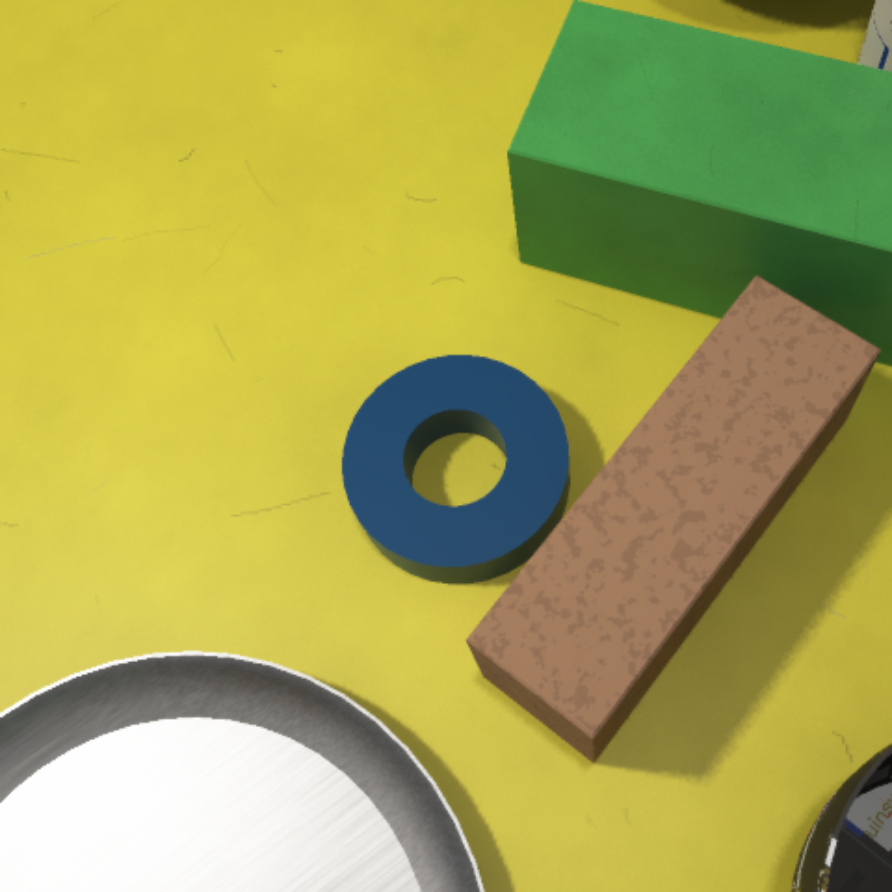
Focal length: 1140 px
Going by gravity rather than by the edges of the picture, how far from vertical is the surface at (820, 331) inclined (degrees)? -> ~90 degrees.
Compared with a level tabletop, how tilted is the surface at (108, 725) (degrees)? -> ~17 degrees.
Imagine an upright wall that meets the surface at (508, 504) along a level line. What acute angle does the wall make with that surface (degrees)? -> ~90 degrees.
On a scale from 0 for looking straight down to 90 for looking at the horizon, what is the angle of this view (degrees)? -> ~23 degrees.
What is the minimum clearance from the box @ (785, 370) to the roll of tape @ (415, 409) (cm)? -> ~1.1 cm.
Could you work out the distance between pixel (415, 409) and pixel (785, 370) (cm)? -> ~11.3 cm.
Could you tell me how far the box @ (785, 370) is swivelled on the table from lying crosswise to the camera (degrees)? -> ~51 degrees.
